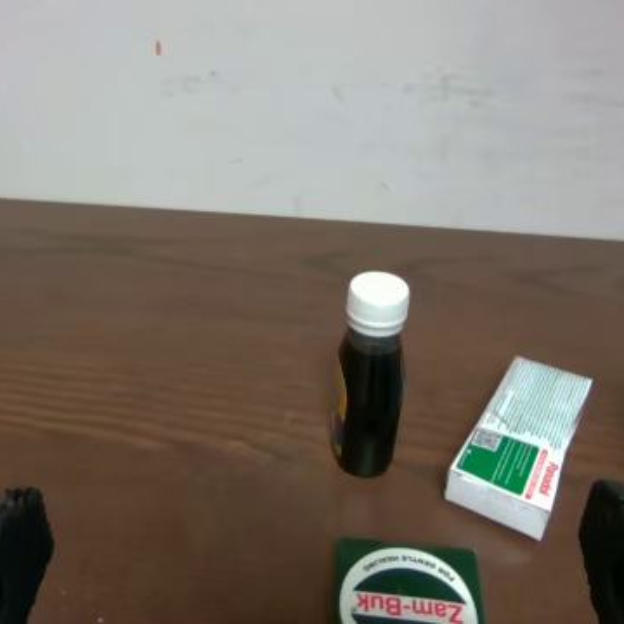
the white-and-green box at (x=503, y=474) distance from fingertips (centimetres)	22.1
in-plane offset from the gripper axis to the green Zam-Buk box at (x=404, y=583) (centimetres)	right 4.4, down 13.4
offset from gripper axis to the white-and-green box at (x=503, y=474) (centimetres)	right 10.2, down 12.6
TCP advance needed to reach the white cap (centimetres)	17.6
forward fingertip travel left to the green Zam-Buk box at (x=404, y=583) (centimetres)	9.1
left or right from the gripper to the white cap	right
